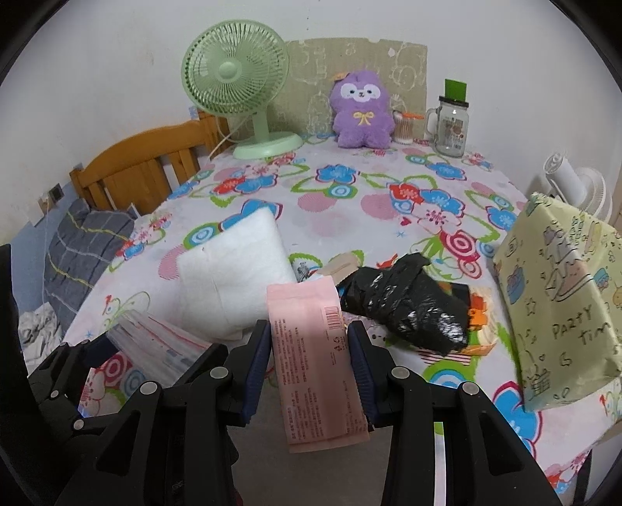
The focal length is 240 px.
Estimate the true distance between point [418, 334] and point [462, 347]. 3.1 centimetres
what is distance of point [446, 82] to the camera 33.7 centimetres
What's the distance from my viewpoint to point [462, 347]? 11.8 centimetres
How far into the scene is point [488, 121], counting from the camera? 44.4 centimetres
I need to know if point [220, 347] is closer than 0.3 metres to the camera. Yes
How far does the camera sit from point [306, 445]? 9.0 centimetres
